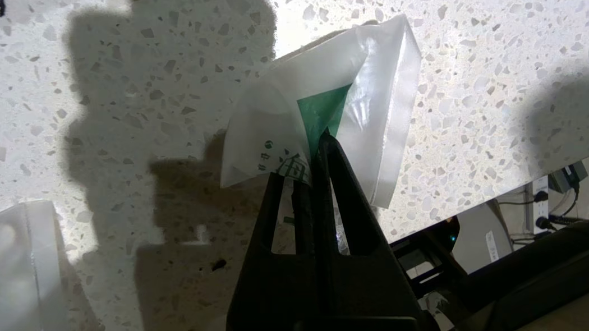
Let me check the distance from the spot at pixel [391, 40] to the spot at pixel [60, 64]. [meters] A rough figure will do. 0.12
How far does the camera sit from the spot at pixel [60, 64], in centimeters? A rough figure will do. 12
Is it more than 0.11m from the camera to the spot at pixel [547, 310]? Yes.
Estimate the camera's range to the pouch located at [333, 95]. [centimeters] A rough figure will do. 13
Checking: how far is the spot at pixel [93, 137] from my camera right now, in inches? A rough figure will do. 5
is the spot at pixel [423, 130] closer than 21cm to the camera Yes.
